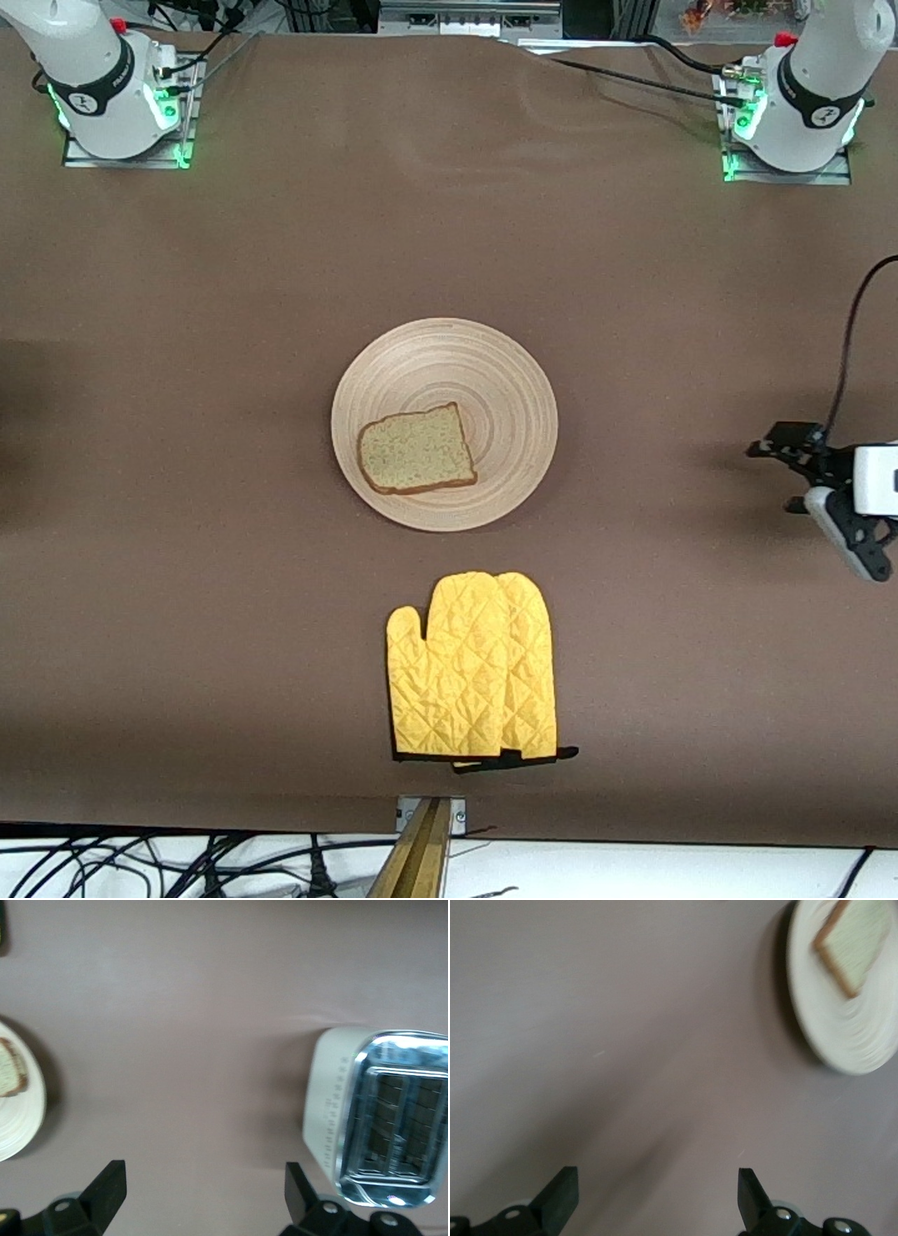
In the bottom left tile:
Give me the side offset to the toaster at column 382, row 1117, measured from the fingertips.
right by 22.9 cm
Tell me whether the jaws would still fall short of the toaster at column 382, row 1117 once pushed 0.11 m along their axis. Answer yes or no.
yes
